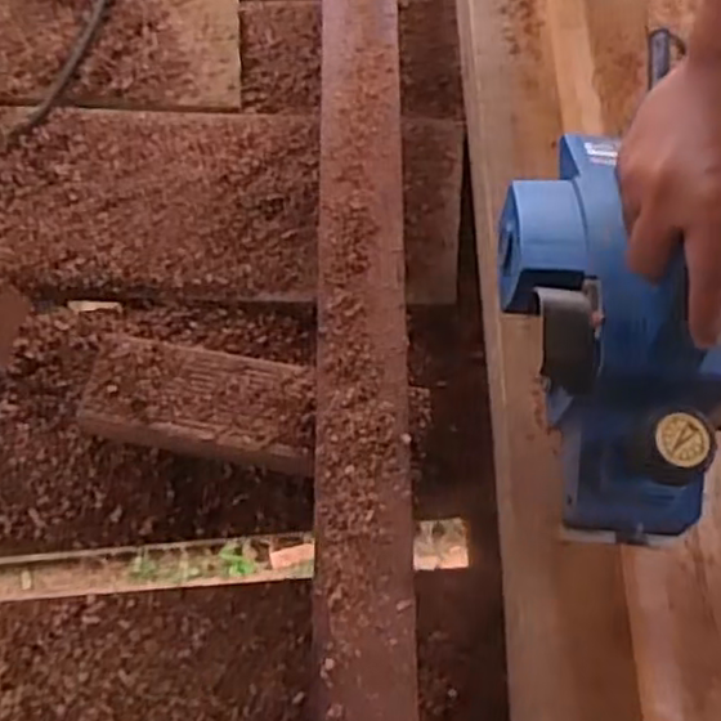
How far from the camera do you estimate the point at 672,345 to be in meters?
0.47

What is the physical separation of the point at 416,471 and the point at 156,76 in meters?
0.43

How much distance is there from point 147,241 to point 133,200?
0.137ft

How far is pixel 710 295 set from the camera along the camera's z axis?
416 millimetres

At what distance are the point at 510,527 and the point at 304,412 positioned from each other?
0.16 meters

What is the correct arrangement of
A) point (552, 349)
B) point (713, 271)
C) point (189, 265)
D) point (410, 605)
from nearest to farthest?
point (713, 271)
point (552, 349)
point (410, 605)
point (189, 265)

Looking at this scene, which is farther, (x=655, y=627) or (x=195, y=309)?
(x=195, y=309)

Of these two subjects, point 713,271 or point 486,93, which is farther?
point 486,93

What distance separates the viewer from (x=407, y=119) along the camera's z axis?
743 mm

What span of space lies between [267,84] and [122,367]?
1.005ft

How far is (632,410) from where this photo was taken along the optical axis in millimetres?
490

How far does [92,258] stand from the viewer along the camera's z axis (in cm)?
69.2

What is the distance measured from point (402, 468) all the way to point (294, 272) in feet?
0.63

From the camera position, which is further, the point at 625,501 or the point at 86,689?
the point at 86,689

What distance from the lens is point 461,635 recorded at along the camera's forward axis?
0.61 meters

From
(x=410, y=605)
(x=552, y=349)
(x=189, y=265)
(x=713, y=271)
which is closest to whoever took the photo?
(x=713, y=271)

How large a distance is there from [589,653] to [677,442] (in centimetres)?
15.8

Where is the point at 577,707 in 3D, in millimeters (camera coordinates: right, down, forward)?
(130, 208, 518)

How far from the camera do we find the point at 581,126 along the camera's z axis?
651 mm

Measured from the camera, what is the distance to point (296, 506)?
2.098 ft

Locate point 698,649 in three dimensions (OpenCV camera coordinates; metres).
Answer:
(0.207, 0.177, 0.528)

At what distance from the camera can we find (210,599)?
61.1cm

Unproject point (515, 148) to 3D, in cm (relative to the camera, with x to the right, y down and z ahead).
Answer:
(11.9, -16.2, 65.3)
